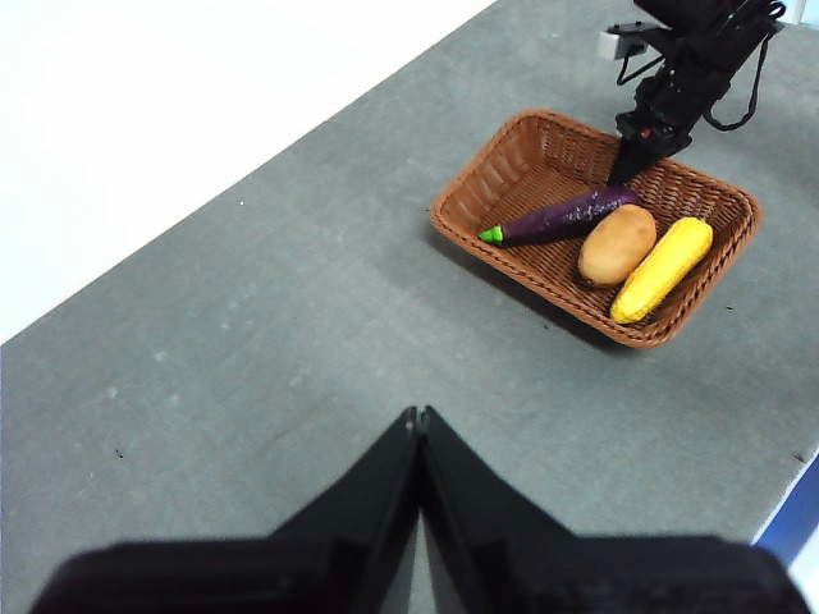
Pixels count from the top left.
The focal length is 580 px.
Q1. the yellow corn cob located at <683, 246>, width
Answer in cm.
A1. 4 cm.

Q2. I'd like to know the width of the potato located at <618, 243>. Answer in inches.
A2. 2 in.

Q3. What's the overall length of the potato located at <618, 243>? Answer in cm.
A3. 10 cm.

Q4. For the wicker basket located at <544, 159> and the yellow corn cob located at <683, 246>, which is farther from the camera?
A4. The wicker basket.

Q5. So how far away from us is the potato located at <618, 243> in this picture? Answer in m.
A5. 0.58 m.

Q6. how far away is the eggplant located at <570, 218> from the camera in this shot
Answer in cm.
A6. 63 cm.

